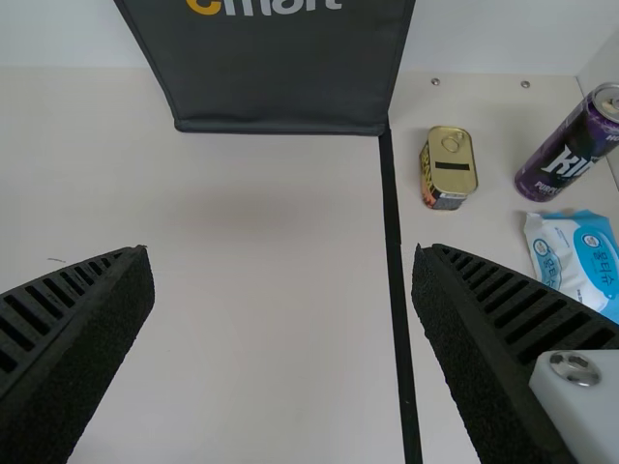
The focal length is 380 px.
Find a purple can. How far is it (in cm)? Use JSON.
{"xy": [587, 135], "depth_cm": 38.8}
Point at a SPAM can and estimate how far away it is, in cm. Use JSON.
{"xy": [448, 159], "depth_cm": 47.0}
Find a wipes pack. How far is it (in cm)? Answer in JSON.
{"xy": [573, 248], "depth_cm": 41.6}
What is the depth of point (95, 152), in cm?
51.9
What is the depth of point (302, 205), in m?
0.490
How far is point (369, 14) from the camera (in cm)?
37.6
